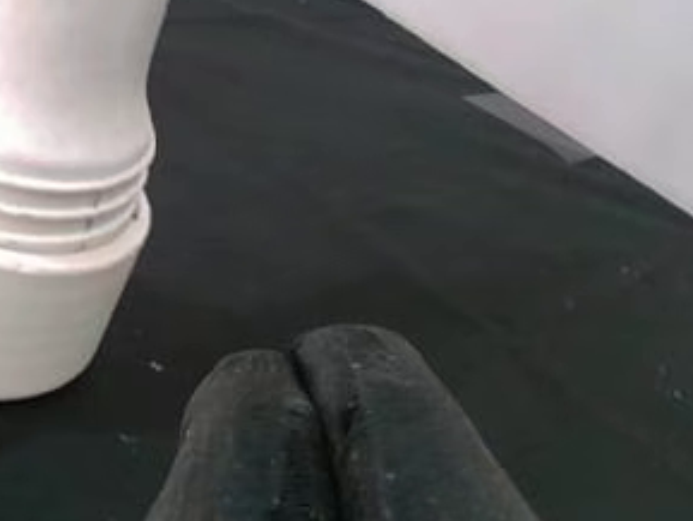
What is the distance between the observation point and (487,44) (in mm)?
581

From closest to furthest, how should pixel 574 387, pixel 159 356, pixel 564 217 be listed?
1. pixel 159 356
2. pixel 574 387
3. pixel 564 217

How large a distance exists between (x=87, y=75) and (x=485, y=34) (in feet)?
1.377

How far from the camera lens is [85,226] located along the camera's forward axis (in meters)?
0.210

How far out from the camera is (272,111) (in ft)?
1.474

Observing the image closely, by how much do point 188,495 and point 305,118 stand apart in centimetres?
39.7

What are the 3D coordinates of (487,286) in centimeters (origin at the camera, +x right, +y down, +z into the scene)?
(5.6, 1.1, 40.2)

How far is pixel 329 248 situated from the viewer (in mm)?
374

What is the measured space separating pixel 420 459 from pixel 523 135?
20.12 inches

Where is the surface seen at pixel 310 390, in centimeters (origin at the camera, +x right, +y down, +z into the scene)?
(-0.3, 1.1, 8.6)

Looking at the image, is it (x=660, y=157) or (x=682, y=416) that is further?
(x=660, y=157)

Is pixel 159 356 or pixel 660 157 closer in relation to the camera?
pixel 159 356

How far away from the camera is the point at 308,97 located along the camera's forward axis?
48.0cm

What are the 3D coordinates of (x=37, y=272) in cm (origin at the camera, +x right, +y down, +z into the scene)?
(-6.7, 0.3, 20.7)

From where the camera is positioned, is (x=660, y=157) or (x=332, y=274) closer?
(x=332, y=274)

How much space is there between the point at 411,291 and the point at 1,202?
0.668 feet

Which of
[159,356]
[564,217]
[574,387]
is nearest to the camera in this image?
[159,356]

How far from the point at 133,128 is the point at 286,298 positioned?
132mm

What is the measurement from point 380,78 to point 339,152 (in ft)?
0.358

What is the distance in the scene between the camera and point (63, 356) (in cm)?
23.1

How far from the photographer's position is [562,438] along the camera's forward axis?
13.31 inches

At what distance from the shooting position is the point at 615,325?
1.393ft

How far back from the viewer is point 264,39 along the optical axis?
51.7 cm
